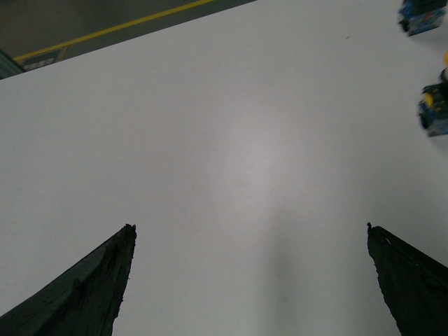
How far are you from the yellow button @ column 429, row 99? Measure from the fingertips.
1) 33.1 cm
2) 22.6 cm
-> 2
